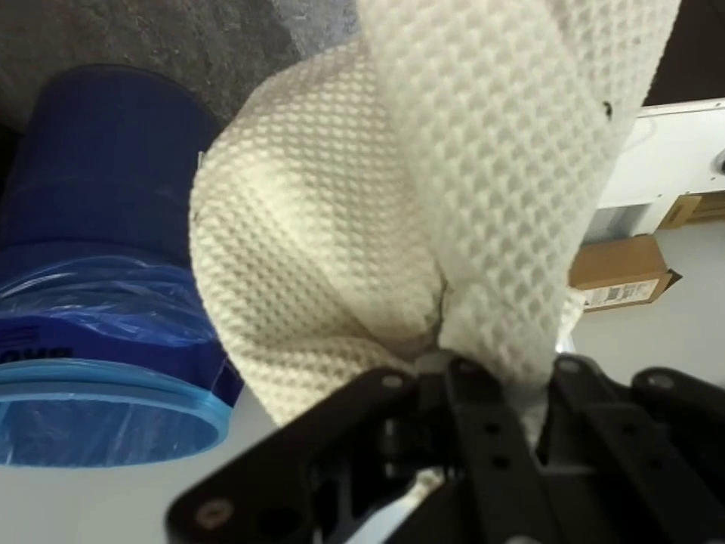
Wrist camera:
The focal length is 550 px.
1. how far away is the cloth at 470,173 from the camera in this shot
Use cm. Use a full sentence.
Looking through the camera, the cloth at 470,173 is about 12.9 cm away.
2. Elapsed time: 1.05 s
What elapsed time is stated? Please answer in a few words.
1.05 s
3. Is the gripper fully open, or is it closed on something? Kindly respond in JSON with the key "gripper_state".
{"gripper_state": "closed on something"}
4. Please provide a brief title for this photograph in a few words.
Robot Gripper and Textured Cloth
5. Estimate the camera's range to the spot at pixel 208,493. Use cm. Use a full sentence.
Looking through the camera, the spot at pixel 208,493 is about 8.9 cm away.
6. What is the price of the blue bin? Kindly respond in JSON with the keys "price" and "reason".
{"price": null, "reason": "The price cannot be determined from the photo."}
